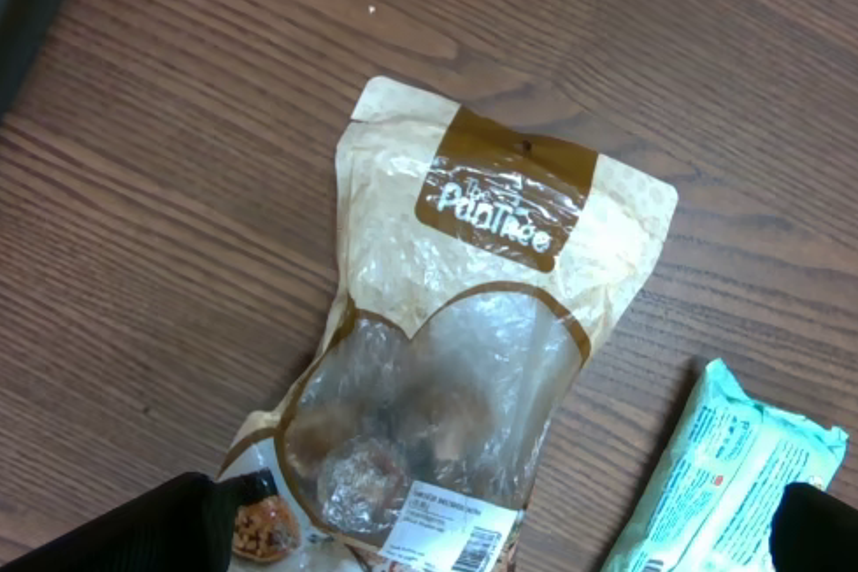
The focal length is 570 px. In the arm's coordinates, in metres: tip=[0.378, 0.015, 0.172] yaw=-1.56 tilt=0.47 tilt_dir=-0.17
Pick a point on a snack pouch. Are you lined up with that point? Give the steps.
Snack pouch: pixel (504, 227)
Where the gripper would land: (462, 387)
Error right in the image: about 0.018 m
Error up in the image: about 0.070 m
Image right, in the arm's axes = (cos(yaw), sin(yaw)) = (cos(-1.56), sin(-1.56)) = (0.011, -1.000)
Image up, in the arm's axes = (-sin(yaw), cos(yaw)) = (1.000, 0.011)
Move = error right * image right + error up * image up = 0.018 * (0.011, -1.000) + 0.070 * (1.000, 0.011) = (0.070, -0.017) m
New position = tip + move = (0.378, 0.015) + (0.070, -0.017) = (0.448, -0.002) m
Length of the move = sqrt(0.070^2 + (-0.017)^2) = 0.072 m
Lined up (within 0.02 m)? 0.072 >= 0.02, so no
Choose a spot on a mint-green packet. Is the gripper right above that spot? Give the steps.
Mint-green packet: pixel (688, 571)
Where the gripper would land: (462, 387)
Error right in the image: about 0.106 m
Error up in the image: about -0.087 m
Image right, in the arm's axes = (cos(yaw), sin(yaw)) = (cos(-1.56), sin(-1.56)) = (0.011, -1.000)
Image up, in the arm's axes = (-sin(yaw), cos(yaw)) = (1.000, 0.011)
Move = error right * image right + error up * image up = 0.106 * (0.011, -1.000) + (-0.087) * (1.000, 0.011) = (-0.086, -0.107) m
New position = tip + move = (0.378, 0.015) + (-0.086, -0.107) = (0.292, -0.092) m
Length of the move = sqrt((-0.086)^2 + (-0.107)^2) = 0.137 m
Lined up (within 0.02 m)? 0.137 >= 0.02, so no
